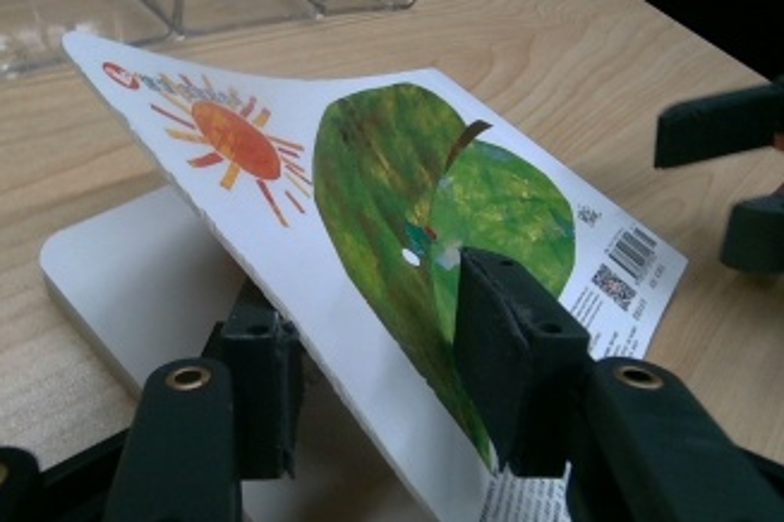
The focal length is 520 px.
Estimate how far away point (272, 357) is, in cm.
7.3
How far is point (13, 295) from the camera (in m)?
0.127
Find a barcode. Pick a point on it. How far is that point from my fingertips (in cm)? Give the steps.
Where the fingertips would meet: pixel (373, 298), depth: about 11.4 cm
Barcode: pixel (634, 247), depth: about 20.2 cm
Ahead = object depth - fingertip depth = 20.2 - 11.4 = 8.8 cm
Right of the fingertips: about 11.0 cm
Down from the fingertips: about -1.4 cm
Total distance = sqrt(ahead^2 + right^2 + down^2) = sqrt(8.8^2 + 11.0^2 + (-1.4)^2) = 14.2 cm
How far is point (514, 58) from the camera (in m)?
0.300
